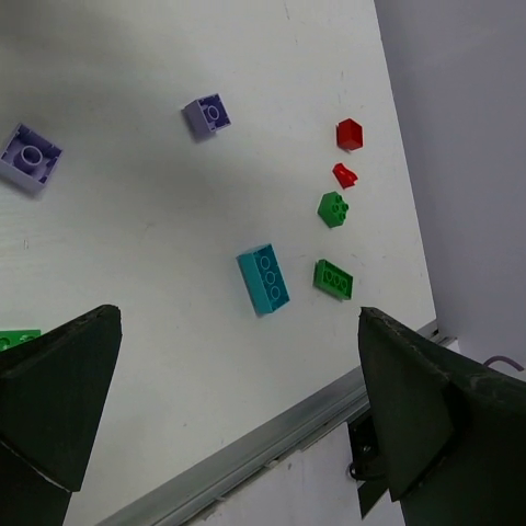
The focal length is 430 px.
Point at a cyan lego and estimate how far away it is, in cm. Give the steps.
Pixel: (263, 278)
Edge pixels: (253, 250), (274, 310)
Size in pixels = sqrt((274 - 253)^2 + (310 - 250)^2) = 64 px
Physical size: about 6.4 cm
Depth = focal length * physical size / size in pixels = 430 * 6.4 / 64 = 43.0 cm
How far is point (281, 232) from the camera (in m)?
0.484
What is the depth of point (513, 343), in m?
0.739
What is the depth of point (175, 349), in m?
0.367
